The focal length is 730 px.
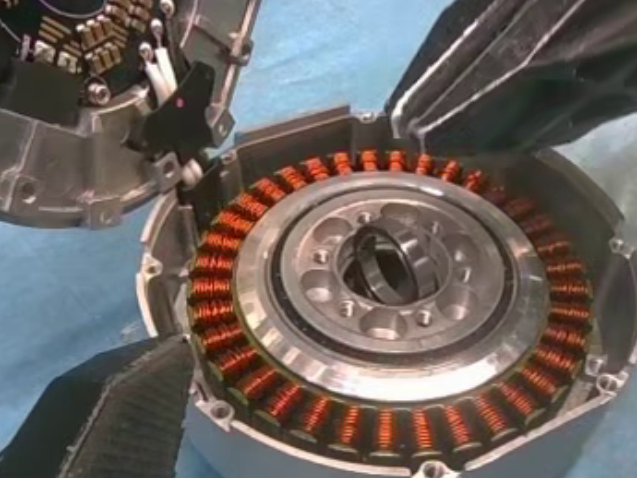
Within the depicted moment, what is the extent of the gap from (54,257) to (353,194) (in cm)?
7.6

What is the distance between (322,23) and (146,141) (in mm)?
136

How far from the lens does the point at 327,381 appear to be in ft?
0.39

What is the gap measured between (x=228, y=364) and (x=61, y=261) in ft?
0.23

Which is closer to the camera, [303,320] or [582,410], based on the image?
[582,410]

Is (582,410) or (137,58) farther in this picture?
(137,58)

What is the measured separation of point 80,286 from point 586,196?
113 mm

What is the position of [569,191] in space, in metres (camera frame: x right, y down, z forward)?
(0.052, -0.010, 0.148)

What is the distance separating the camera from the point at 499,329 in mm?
127

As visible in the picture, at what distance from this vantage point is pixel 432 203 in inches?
5.78

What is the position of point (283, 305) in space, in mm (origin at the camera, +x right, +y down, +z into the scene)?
(-6, 12, 130)

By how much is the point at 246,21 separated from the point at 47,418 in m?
0.10

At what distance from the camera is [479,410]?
0.12 m

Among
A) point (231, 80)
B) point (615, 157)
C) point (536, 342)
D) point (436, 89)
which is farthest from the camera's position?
point (615, 157)

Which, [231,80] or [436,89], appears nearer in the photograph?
[436,89]

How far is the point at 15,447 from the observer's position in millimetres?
71

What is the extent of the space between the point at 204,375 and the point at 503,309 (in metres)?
0.06

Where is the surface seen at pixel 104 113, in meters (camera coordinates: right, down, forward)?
(-0.037, -0.021, 0.128)

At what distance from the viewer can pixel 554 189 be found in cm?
15.1

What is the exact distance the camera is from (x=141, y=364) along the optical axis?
8.4 cm

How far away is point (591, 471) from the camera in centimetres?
13.1

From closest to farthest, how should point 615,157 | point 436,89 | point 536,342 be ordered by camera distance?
point 436,89
point 536,342
point 615,157

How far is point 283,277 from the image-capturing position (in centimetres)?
13.3
